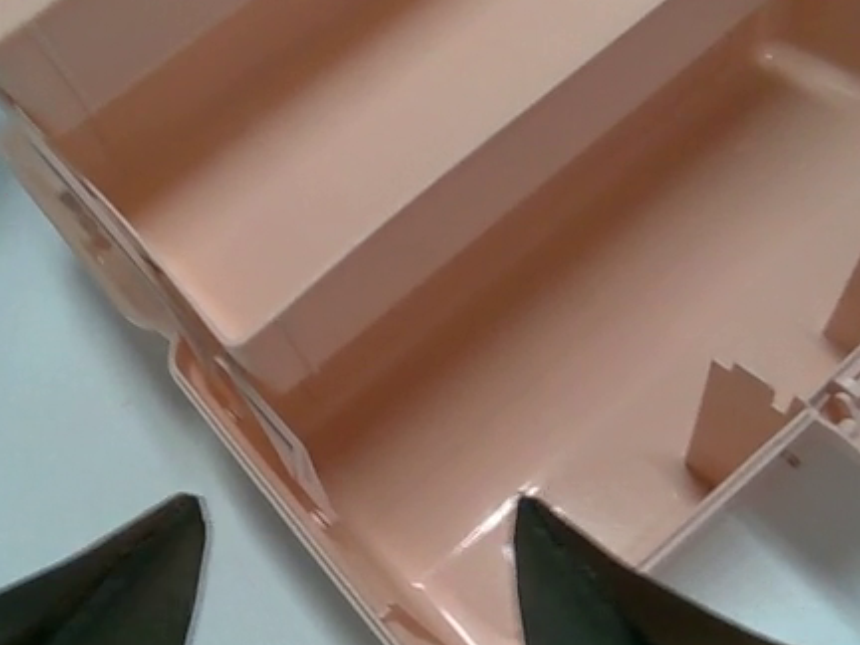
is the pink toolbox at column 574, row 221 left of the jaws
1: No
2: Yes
1

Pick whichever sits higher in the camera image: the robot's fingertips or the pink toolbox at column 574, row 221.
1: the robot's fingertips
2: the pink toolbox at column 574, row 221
2

